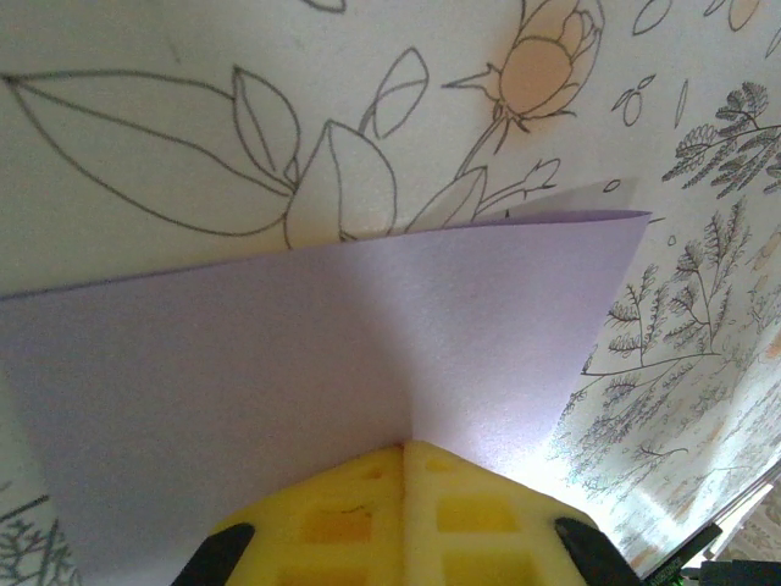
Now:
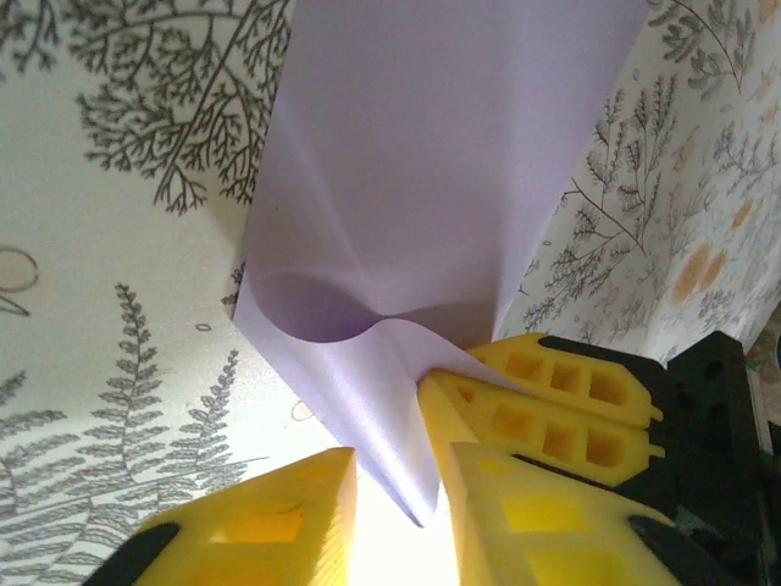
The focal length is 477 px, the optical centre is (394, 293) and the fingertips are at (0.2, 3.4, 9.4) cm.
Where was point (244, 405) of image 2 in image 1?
out of view
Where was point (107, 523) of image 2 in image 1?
out of view
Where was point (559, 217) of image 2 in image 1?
[579, 409]
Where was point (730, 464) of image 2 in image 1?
out of view
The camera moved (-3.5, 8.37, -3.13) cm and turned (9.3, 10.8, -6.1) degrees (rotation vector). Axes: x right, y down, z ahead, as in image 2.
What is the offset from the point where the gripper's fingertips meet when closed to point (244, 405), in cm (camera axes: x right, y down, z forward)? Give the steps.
In image 1: out of view, so can't triangulate
Estimated depth ≈ 11.3 cm
Right of the camera = (x − centre x) × depth ÷ focal length = (244 − 394) × 11.3 ÷ 477 = -3.6 cm
Down from the camera = (y − centre y) × depth ÷ focal length = (405 − 293) × 11.3 ÷ 477 = 2.7 cm
From the fingertips = (right, down, depth) − fingertips = (-3.6, 2.7, 11.3) − (0.2, 3.4, 9.4) = (-3.8, -0.7, 1.9) cm
Between the fingers? no
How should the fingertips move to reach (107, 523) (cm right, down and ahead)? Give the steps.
In image 1: out of view, so can't triangulate
Estimated depth ≈ 10.3 cm
Right of the camera = (x − centre x) × depth ÷ focal length = (107 − 394) × 10.3 ÷ 477 = -6.2 cm
Down from the camera = (y − centre y) × depth ÷ focal length = (523 − 293) × 10.3 ÷ 477 = 5.0 cm
From the fingertips = (right, down, depth) − fingertips = (-6.2, 5.0, 10.3) − (0.2, 3.4, 9.4) = (-6.4, 1.6, 0.9) cm
Between the fingers? no
